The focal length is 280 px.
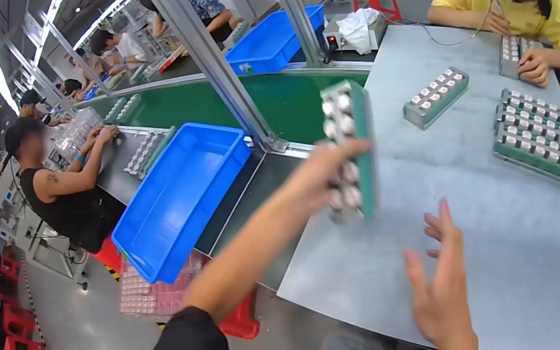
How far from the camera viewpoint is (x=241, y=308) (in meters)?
1.08

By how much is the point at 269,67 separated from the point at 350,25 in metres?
0.32

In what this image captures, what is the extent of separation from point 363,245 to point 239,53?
89.9 cm

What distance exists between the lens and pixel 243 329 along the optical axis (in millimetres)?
1127

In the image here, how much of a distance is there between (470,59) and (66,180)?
1.57m

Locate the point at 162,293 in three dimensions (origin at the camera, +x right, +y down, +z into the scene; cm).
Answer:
(-44.0, 42.7, 89.1)

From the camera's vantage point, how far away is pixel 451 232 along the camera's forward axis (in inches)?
10.14

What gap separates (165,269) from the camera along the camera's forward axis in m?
0.57

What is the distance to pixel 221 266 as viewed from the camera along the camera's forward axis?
0.34m

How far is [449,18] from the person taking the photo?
0.69 m

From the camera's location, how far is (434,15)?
2.436 ft

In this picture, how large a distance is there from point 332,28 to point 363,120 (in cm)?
61.9

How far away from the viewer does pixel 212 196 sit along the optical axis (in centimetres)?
64.9

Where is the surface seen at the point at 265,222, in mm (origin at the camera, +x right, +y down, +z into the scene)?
(-19, 59, 346)

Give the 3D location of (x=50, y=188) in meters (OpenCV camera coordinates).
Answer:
(-1.069, 0.047, 0.947)

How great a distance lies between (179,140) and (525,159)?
92.8 centimetres

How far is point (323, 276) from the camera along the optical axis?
0.45m
